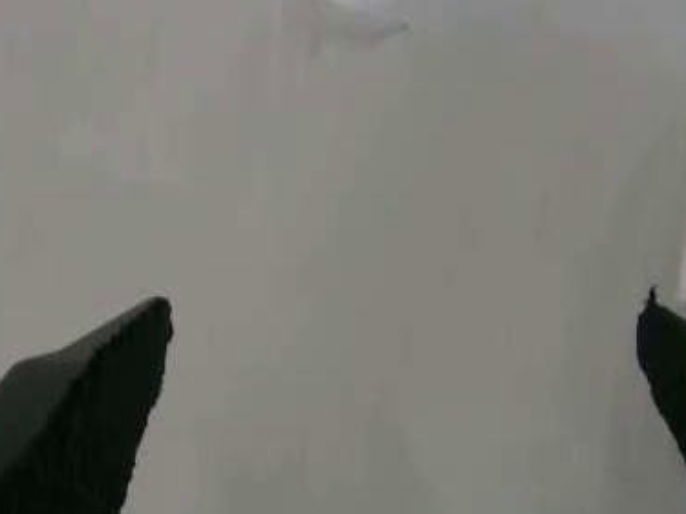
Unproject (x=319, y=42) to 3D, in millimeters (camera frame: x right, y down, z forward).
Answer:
(-14, -96, 365)

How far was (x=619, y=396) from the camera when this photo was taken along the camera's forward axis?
403 millimetres

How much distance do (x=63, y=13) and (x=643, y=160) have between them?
0.362 metres

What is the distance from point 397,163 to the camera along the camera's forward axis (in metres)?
0.378

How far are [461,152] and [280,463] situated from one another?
0.199m

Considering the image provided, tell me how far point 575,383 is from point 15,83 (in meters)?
0.388

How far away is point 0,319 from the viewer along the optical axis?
38.9 centimetres

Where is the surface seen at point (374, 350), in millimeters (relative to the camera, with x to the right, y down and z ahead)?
(21, 47, 396)

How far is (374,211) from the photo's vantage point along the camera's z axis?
1.253 ft

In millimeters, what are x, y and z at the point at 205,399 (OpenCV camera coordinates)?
(-93, 73, 400)

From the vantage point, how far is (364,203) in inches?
15.01

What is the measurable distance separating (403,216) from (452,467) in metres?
0.139

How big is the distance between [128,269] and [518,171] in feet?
0.835

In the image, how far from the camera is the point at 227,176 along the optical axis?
1.237ft

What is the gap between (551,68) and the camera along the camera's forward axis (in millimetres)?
370

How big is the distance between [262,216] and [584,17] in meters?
0.218

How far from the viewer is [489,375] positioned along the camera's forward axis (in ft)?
1.315

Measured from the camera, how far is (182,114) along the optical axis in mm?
371
